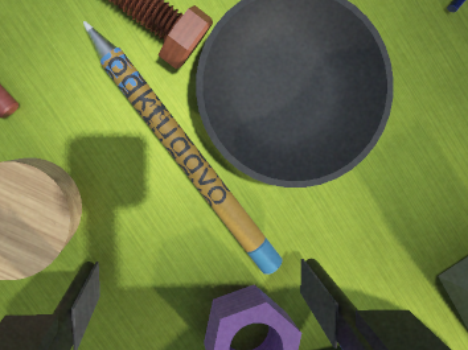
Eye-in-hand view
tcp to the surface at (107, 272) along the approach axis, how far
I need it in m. 0.009
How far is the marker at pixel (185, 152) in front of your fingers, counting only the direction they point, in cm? 0.5
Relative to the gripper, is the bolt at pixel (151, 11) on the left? yes
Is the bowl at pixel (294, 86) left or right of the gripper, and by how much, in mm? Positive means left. -47
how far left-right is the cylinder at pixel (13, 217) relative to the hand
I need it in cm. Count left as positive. 7.7
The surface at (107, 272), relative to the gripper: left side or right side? left
